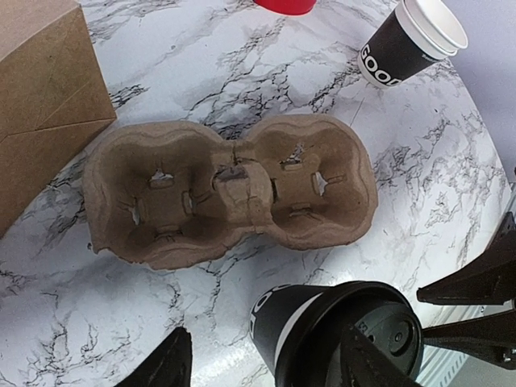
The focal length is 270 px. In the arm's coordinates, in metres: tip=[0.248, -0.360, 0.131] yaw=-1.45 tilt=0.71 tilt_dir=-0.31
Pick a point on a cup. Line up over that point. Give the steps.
Cup: pixel (422, 32)
Where the gripper would land: (215, 295)
Error right in the image ≈ 0.171 m
Error up in the image ≈ 0.230 m
Image right, in the arm's axes = (cos(yaw), sin(yaw)) = (cos(-1.45), sin(-1.45)) = (0.121, -0.993)
Image up, in the arm's axes = (-sin(yaw), cos(yaw)) = (0.993, 0.121)
Move = error right * image right + error up * image up = 0.171 * (0.121, -0.993) + 0.230 * (0.993, 0.121) = (0.249, -0.142) m
New position = tip + move = (0.248, -0.360) + (0.249, -0.142) = (0.497, -0.502) m
Distance to move = sqrt(0.249^2 + (-0.142)^2) = 0.287 m
Lined up to begin with (within 0.02 m)? 0.287 >= 0.02, so no
